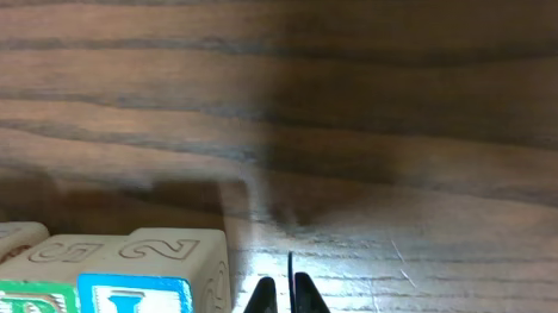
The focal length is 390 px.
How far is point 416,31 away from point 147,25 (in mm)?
73

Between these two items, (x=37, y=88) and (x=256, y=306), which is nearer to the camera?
(x=256, y=306)

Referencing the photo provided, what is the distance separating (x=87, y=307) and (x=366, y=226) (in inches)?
3.01

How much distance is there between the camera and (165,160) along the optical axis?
0.116 meters

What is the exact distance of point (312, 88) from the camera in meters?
0.106

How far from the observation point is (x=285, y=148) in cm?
11.0

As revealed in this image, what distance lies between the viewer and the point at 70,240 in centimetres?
11.8

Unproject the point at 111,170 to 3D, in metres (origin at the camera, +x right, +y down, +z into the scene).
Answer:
(-0.052, 0.004, 0.119)

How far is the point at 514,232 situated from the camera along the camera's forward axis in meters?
0.105

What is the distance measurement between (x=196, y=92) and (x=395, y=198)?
0.064 meters

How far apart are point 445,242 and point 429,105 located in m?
0.039

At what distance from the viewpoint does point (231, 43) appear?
0.351 feet

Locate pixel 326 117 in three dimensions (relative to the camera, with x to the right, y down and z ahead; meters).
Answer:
(0.013, -0.011, 0.107)

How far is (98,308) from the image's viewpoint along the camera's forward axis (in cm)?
9.3

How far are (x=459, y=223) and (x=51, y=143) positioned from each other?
0.125 meters

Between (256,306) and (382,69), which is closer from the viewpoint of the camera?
(256,306)

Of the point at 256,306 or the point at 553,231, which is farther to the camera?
the point at 553,231

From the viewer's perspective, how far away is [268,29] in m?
0.105

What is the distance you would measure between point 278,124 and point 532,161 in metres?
0.067

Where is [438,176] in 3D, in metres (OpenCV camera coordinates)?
(0.043, 0.006, 0.105)

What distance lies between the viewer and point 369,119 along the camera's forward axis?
0.346ft
